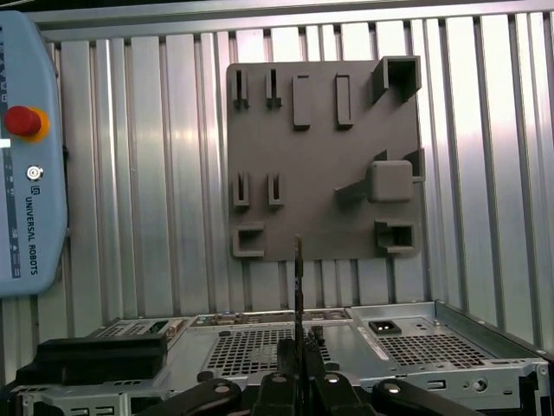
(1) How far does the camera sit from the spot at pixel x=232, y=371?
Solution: 8.9 in
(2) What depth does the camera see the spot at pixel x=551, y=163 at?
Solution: 14.9 in
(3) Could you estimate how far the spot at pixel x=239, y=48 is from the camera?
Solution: 15.0 in
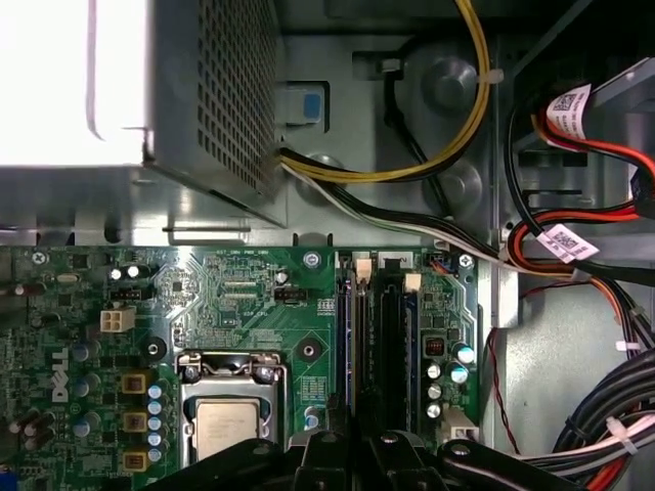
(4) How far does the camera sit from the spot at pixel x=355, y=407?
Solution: 5.6 in
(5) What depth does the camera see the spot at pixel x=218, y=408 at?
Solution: 7.4 in
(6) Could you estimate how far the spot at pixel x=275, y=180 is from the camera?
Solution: 6.6 in
